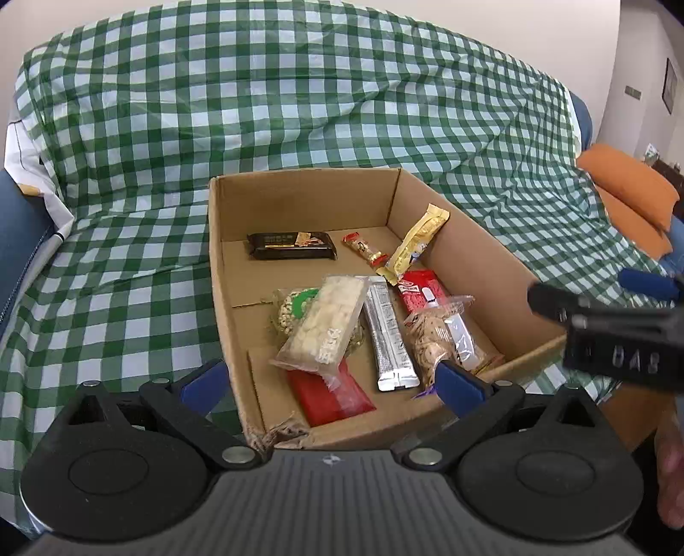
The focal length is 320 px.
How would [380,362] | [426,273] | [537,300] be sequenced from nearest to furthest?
[537,300] → [380,362] → [426,273]

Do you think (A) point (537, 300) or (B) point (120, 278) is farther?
(B) point (120, 278)

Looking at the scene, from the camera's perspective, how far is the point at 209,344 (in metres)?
0.340

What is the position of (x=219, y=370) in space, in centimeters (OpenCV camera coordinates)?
(-4.8, 3.5, 12.5)

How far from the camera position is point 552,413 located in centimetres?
6.6

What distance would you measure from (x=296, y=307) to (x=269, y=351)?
52mm

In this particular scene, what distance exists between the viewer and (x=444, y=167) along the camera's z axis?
0.643 m

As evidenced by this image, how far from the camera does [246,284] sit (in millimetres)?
377

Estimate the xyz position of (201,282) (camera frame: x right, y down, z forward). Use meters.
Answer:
(-0.183, -0.006, 0.416)

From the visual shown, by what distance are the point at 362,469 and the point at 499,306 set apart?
1.067 feet

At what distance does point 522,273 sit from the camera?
0.947ft

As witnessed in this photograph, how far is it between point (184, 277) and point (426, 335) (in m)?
0.331

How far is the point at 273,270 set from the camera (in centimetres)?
40.1

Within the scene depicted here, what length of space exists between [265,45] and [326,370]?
62.6cm

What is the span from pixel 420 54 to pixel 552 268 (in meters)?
0.596

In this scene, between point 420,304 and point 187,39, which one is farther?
point 187,39

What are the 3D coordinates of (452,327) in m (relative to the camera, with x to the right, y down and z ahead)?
(0.110, 0.038, 0.282)

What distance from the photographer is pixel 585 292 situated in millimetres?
498

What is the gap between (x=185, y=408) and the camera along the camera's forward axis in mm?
75

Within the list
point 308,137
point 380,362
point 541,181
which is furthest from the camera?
point 541,181

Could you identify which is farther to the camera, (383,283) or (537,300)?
(383,283)

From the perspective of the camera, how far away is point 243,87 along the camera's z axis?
0.532 meters

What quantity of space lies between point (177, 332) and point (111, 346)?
8.9cm
